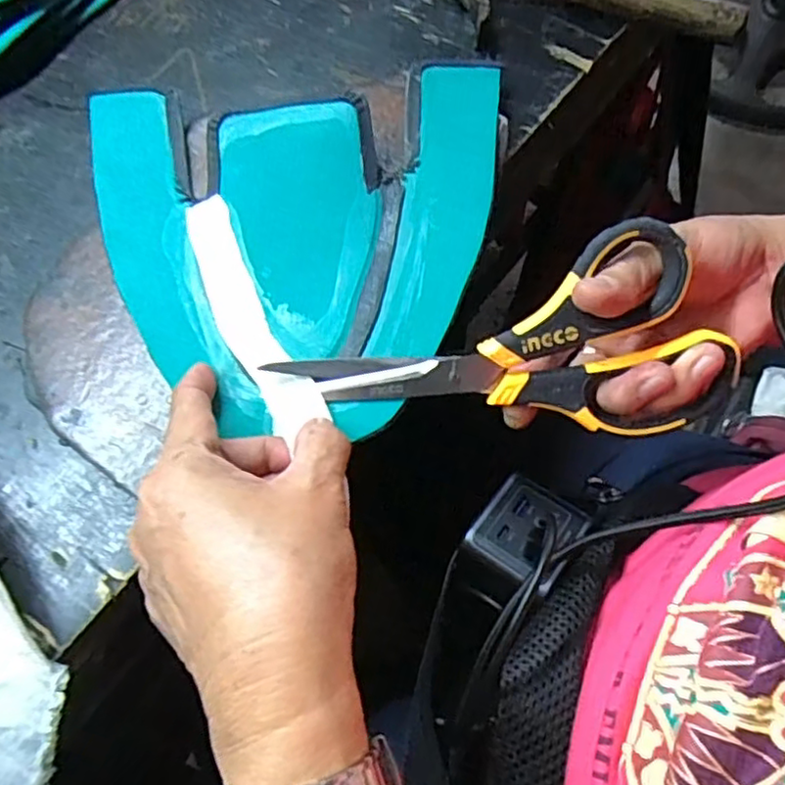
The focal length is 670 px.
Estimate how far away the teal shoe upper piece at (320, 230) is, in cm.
33.0
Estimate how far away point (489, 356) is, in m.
0.286
